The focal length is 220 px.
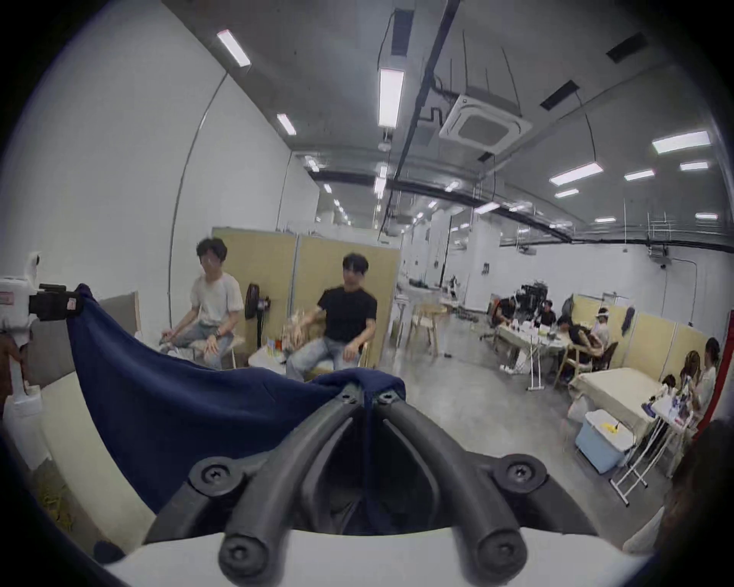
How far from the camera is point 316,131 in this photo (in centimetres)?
557.9

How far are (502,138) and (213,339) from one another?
156.86 inches

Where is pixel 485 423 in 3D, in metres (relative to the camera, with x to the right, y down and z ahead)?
(1.132, 1.237, 1.645)

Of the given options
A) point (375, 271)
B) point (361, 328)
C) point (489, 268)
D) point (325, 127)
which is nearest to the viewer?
point (361, 328)

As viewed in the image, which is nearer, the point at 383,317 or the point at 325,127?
the point at 383,317

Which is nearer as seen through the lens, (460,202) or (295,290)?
(295,290)

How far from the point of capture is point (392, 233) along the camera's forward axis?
6.99 metres

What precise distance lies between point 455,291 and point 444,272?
826 millimetres

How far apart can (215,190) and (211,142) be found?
0.53m

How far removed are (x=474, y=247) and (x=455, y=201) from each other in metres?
1.83

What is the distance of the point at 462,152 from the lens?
558.6 centimetres

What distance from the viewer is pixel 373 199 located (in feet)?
21.93

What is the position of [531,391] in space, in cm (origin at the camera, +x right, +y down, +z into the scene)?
(220.7, 130.9, 218.0)

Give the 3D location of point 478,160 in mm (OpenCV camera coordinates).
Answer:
(3739, -4482, 5824)

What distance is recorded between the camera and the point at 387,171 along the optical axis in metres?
5.97

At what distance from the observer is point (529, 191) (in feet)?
18.92

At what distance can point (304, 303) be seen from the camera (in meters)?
2.08

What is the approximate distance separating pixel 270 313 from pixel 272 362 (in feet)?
1.85

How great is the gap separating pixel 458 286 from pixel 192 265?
773.3cm

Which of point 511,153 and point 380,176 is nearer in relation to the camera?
point 511,153

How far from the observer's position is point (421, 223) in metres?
6.98

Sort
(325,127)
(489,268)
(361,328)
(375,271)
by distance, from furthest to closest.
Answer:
(489,268) → (325,127) → (375,271) → (361,328)

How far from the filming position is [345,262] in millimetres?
1727
